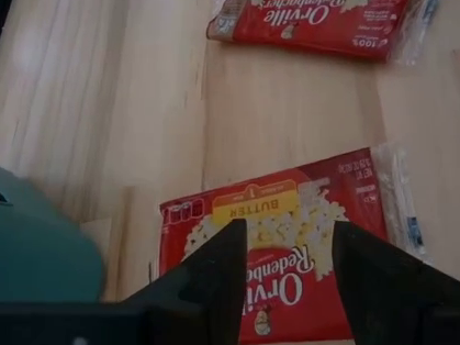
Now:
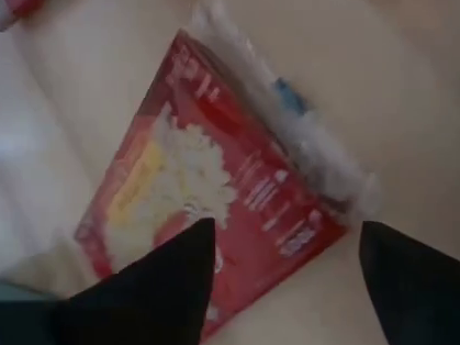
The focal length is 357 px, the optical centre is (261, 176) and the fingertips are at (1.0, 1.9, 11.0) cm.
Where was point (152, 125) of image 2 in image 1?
[303, 182]
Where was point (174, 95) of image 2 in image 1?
[336, 178]
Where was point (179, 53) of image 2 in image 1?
[360, 160]
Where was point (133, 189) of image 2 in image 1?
[252, 209]
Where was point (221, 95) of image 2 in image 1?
[374, 202]
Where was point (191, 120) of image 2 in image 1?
[339, 200]
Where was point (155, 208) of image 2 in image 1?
[263, 233]
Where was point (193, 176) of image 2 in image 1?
[316, 233]
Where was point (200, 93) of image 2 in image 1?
[360, 191]
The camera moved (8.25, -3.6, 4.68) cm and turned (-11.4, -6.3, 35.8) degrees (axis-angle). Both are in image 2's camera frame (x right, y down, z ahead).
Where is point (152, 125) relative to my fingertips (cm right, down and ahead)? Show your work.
Match in image 1: (303, 182)
Lens distortion: small
Without the rotation = (303, 182) rotated by (11.4, 6.3, -35.8) degrees = (316, 75)
Disparity in x = 316 - 152 = 164 px
Pixels from centre = 316 - 261 = 55 px
Depth = (focal length * move right - pixels from centre * move ahead) / disparity = (357 * 8.25 - 55 * 4.68) / 164 = (2945.25 - 257.4) / 164 = 2687.85 / 164 = 16.4 cm
Right of the camera = (x - centre x) * depth / focal length = (152 - 261) * 16.4 / 357 = -5.0 cm
Down from the camera = (y - centre y) * depth / focal length = (125 - 176) * 16.4 / 357 = -2.3 cm
Offset = (right, down, depth) - fingertips = (-5.0, -2.3, 16.4) - (1.0, 1.9, 11.0) = (-6.0, -4.2, 5.4) cm
Between the fingers? no
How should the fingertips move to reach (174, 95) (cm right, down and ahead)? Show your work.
Match in image 1: (336, 178)
Lens distortion: small
Without the rotation = (336, 178) rotated by (11.4, 6.3, -35.8) degrees = (342, 50)
Disparity in x = 342 - 174 = 168 px
Pixels from centre = 342 - 261 = 81 px
Depth = (focal length * move right - pixels from centre * move ahead) / disparity = (357 * 8.25 - 81 * 4.68) / 168 = (2945.25 - 379.08) / 168 = 2566.17 / 168 = 15.3 cm
Right of the camera = (x - centre x) * depth / focal length = (174 - 261) * 15.3 / 357 = -3.7 cm
Down from the camera = (y - centre y) * depth / focal length = (95 - 176) * 15.3 / 357 = -3.5 cm
Offset = (right, down, depth) - fingertips = (-3.7, -3.5, 15.3) - (1.0, 1.9, 11.0) = (-4.7, -5.4, 4.3) cm
Between the fingers? no
